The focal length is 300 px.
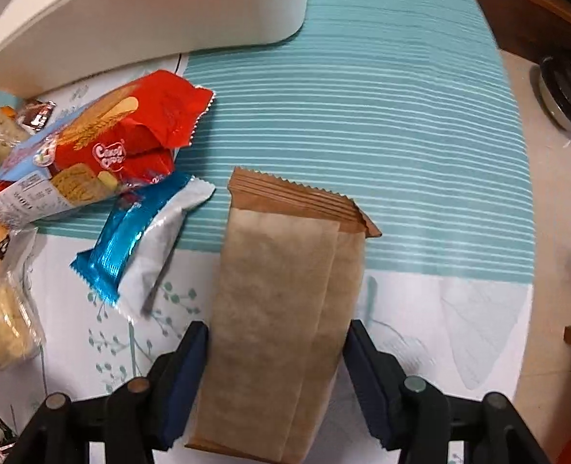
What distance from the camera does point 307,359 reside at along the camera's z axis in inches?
4.13

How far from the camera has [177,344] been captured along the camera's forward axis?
146 mm

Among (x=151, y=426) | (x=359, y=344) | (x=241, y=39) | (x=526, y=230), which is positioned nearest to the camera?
(x=151, y=426)

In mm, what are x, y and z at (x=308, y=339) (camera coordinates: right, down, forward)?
(9, 40, 105)

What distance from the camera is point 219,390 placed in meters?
0.106

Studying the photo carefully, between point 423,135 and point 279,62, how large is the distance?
0.094 m

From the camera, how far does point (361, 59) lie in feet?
0.501

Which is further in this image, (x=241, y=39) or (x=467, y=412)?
(x=241, y=39)

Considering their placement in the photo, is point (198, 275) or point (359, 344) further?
point (198, 275)

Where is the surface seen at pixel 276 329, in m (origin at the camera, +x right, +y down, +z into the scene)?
(-0.003, 0.036, 0.106)

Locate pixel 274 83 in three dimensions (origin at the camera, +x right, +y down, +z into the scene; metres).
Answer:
(-0.006, -0.087, 0.159)

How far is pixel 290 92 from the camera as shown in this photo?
0.513 ft

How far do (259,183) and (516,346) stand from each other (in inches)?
6.18

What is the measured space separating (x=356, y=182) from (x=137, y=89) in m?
0.114

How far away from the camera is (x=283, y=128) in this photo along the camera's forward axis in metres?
0.154

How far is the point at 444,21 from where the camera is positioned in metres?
0.148

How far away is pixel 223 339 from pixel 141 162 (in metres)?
0.082

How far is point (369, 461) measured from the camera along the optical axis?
12.1 cm

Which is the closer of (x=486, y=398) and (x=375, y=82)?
(x=486, y=398)

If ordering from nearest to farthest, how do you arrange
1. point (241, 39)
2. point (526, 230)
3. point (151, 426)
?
point (151, 426)
point (526, 230)
point (241, 39)

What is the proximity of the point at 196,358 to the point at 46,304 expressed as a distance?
0.547ft

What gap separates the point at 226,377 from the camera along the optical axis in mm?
106

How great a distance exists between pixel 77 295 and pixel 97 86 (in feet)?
0.541
